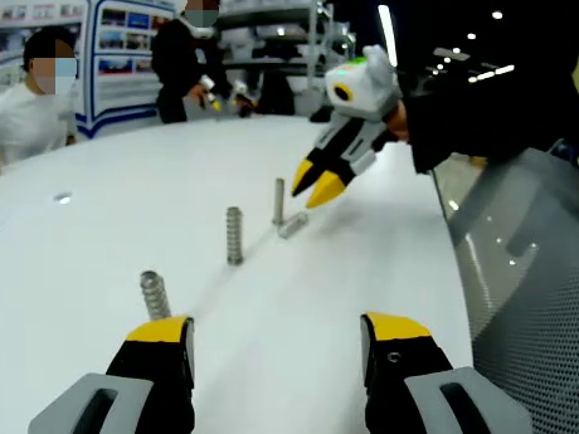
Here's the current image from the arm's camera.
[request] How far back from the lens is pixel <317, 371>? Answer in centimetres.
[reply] Close to 16 cm.
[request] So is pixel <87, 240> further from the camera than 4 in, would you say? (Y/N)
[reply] Y.
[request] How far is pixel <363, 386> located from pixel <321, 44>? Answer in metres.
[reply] Straight line: 3.18 m.
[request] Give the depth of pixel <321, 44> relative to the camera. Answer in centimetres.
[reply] 255 cm, roughly.
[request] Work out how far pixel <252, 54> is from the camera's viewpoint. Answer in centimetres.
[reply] Estimated at 228 cm.
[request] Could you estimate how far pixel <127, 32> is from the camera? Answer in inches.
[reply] 63 in, roughly.
